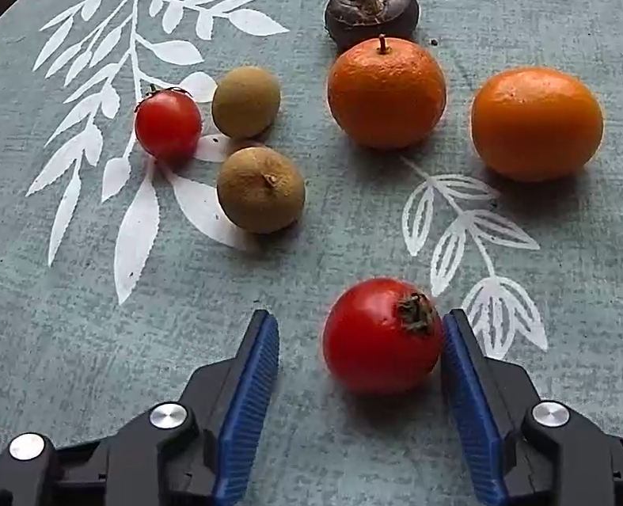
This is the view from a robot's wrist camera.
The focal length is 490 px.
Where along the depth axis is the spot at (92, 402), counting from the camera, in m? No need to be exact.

0.14 m

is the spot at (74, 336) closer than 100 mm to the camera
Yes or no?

no

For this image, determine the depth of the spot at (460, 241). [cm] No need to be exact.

14 cm

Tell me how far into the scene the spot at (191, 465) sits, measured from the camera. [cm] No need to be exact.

8 cm

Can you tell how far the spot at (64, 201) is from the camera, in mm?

190 mm

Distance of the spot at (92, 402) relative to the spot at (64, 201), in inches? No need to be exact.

4 in

